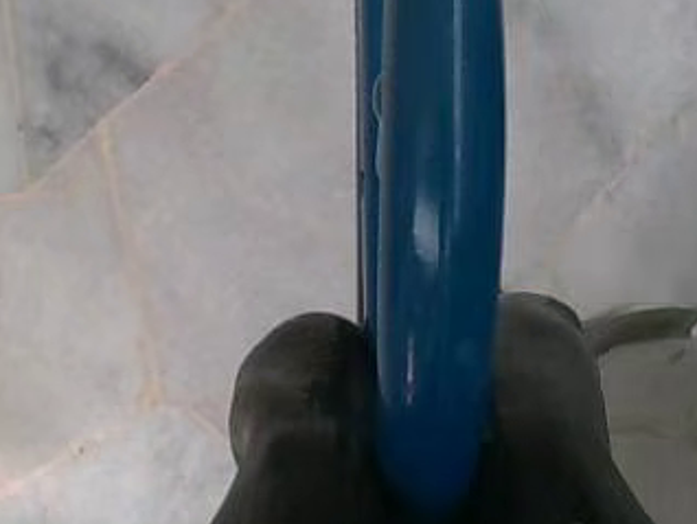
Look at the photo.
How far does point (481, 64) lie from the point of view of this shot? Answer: 6.7 cm
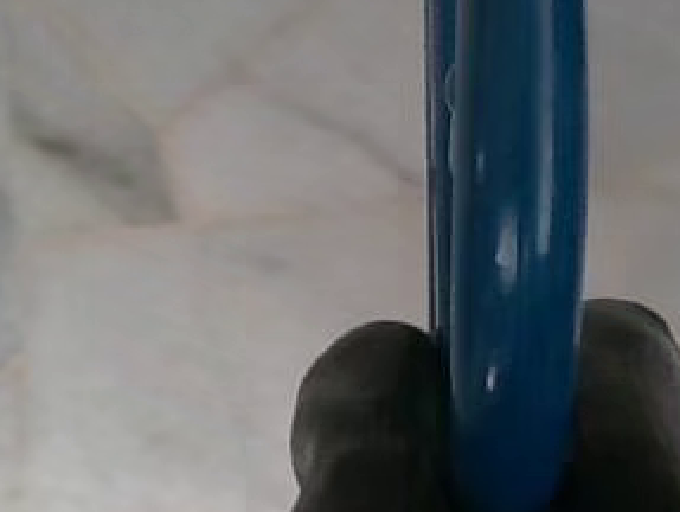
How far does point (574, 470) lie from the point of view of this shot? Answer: 6.6 cm
